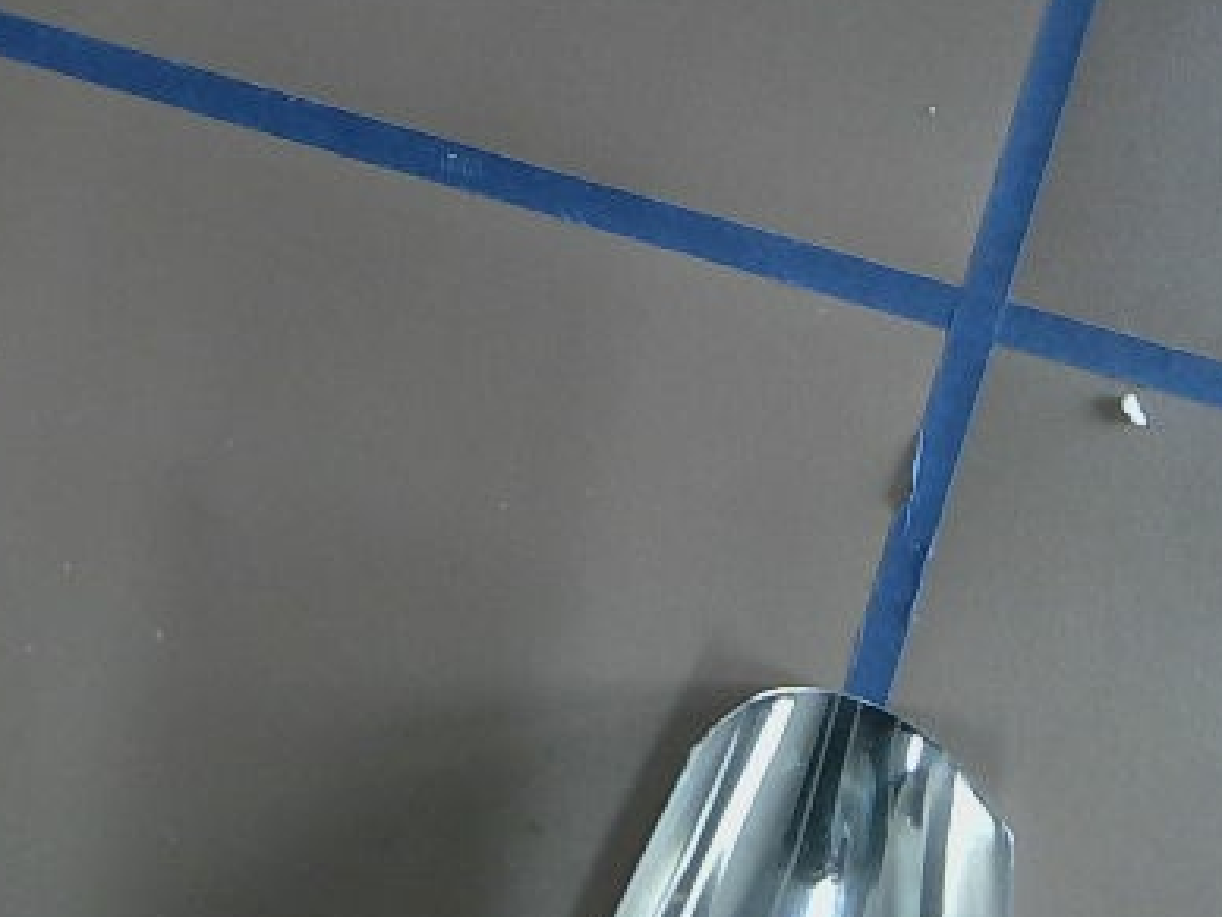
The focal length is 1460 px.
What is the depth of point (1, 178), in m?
0.335
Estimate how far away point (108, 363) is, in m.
0.333
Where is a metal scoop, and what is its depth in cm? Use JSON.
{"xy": [817, 899], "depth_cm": 31.2}
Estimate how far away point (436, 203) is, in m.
0.332
